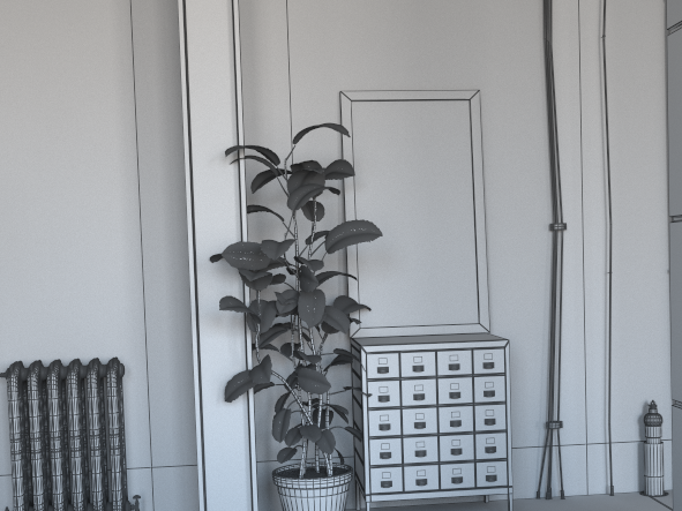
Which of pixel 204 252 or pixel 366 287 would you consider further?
pixel 366 287

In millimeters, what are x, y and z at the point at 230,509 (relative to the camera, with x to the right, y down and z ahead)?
(-578, 1322, 5291)

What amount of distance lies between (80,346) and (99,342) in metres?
0.11

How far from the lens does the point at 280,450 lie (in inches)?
212

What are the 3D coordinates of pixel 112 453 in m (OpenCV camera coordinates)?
(-1.23, 1.07, 5.54)

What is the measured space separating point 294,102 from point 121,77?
3.20 feet

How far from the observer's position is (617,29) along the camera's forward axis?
6132 mm

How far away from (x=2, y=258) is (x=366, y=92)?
226 centimetres

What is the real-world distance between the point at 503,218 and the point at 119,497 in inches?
107

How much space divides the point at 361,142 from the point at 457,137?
1.85 ft

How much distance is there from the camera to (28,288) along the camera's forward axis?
5.86m

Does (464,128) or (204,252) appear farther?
(464,128)

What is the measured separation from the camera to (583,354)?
610 cm

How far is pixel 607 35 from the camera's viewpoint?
241 inches

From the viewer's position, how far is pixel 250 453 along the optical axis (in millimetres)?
5236

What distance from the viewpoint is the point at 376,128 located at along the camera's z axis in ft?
19.6

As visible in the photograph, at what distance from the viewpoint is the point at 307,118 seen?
5.98 metres

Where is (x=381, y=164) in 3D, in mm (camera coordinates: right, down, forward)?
(235, -524, 5956)

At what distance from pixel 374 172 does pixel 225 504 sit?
80.8 inches

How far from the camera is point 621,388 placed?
6113 millimetres

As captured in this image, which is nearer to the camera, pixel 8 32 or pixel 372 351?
pixel 372 351
